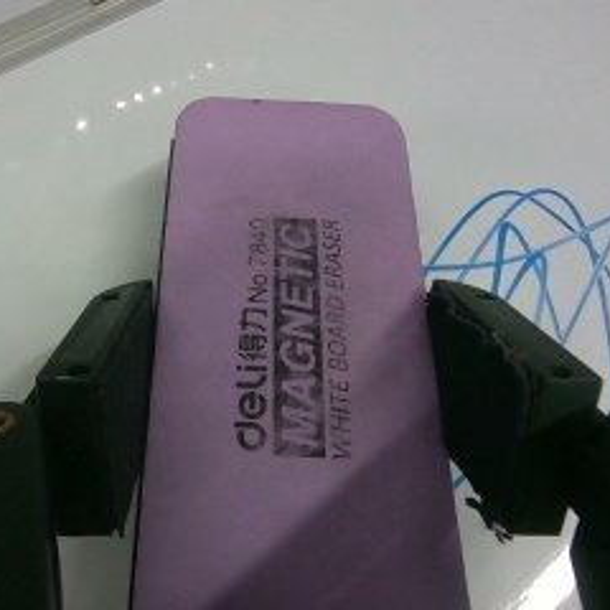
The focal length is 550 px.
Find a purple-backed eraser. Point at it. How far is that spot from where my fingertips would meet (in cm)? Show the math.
Where the fingertips would meet: pixel (286, 342), depth ≈ 11.4 cm
Purple-backed eraser: pixel (296, 519), depth ≈ 7.7 cm
Ahead = object depth − fingertip depth = 7.7 − 11.4 = -3.7 cm
Right of the fingertips ≈ -0.2 cm
Down from the fingertips ≈ 2.2 cm
Straight-line distance = √(ahead² + right² + down²) = √((-3.7)² + (-0.2)² + 2.2²) = 4.3 cm
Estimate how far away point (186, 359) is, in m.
0.086
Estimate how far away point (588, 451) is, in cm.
6.7
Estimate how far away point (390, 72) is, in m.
0.168
